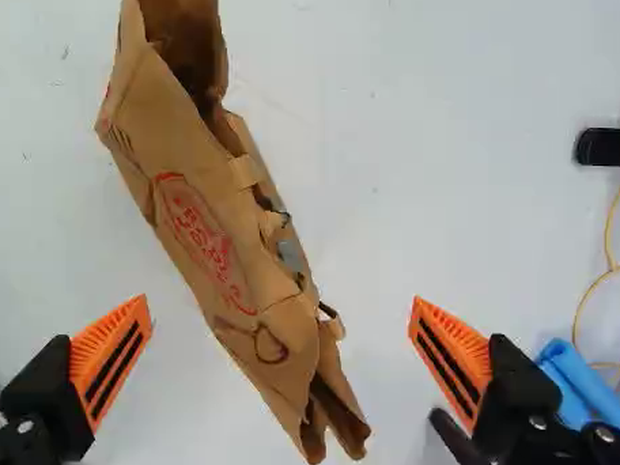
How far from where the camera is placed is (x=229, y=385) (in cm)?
59.7

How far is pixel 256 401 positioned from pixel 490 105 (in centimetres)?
68.9

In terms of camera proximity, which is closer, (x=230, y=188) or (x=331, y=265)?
(x=230, y=188)

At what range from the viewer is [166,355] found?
55.0cm

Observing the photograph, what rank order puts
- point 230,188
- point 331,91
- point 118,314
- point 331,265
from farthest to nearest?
point 331,265
point 331,91
point 230,188
point 118,314

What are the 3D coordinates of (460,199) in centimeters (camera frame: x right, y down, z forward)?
(27.1, -6.0, 62.3)

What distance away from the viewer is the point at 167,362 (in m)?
0.554

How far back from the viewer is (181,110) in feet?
0.639

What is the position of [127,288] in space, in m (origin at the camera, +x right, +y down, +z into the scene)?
(-0.300, 0.092, 0.506)

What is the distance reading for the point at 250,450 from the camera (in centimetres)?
64.6

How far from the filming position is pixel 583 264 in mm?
742

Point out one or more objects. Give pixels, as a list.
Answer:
- bag (196, 222)

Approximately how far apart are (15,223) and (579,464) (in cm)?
62.3

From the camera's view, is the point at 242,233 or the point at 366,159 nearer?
the point at 242,233

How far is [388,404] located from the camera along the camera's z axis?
0.707 m

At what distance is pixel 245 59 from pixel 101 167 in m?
0.264

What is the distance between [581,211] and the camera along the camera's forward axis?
2.305ft

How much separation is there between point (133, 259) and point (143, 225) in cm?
5.9
